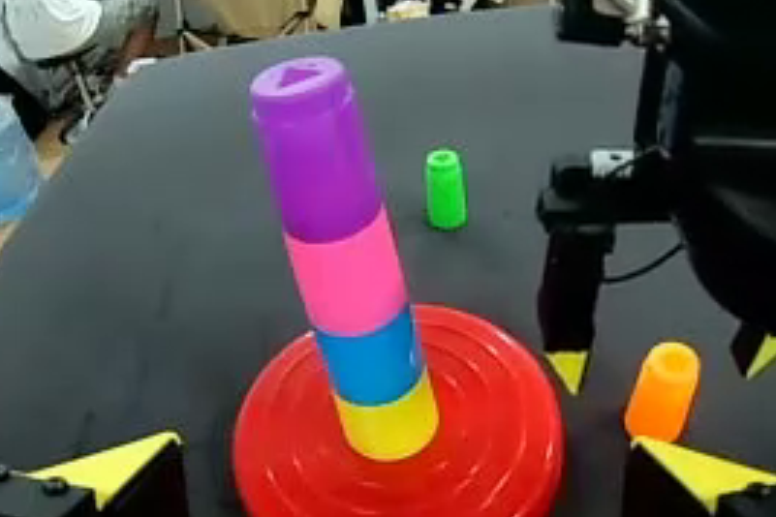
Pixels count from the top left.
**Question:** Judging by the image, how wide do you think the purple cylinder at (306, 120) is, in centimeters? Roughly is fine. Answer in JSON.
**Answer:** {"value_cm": 3}

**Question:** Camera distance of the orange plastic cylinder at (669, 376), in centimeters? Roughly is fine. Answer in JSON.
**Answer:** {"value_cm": 26}

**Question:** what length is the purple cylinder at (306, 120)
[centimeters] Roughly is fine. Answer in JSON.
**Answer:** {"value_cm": 6}

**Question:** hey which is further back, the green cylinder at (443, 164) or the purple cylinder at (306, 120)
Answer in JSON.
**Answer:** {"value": "green cylinder"}

